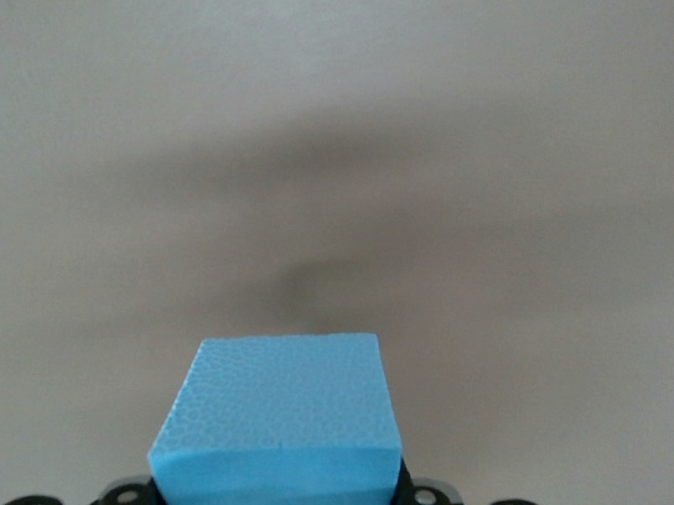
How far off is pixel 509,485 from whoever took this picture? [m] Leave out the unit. 0.366
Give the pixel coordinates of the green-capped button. not visible
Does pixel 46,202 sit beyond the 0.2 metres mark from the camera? yes
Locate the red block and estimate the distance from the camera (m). red block not visible
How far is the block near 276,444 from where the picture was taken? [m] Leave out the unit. 0.104
